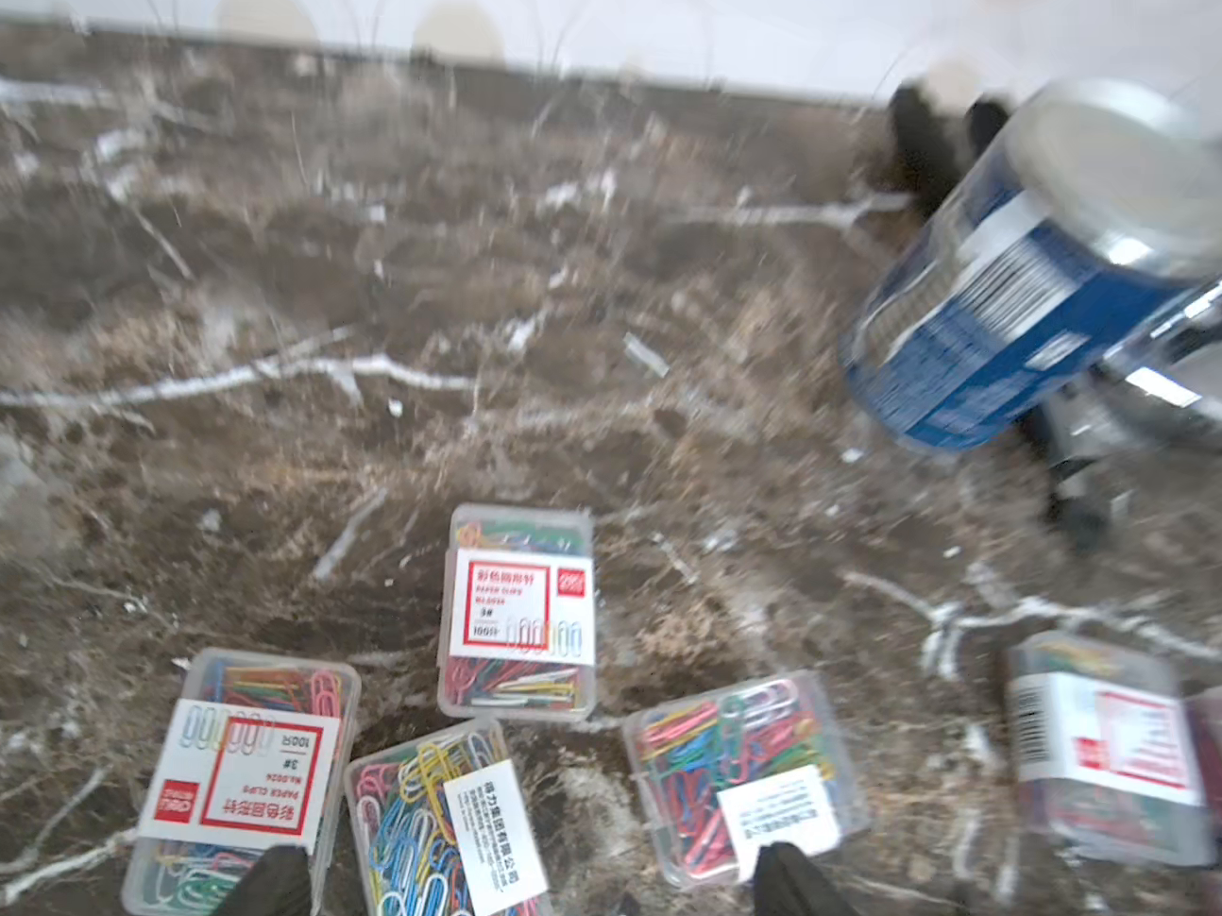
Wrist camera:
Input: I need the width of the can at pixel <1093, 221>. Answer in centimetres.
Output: 7.9 cm
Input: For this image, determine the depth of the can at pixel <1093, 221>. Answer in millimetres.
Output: 204 mm
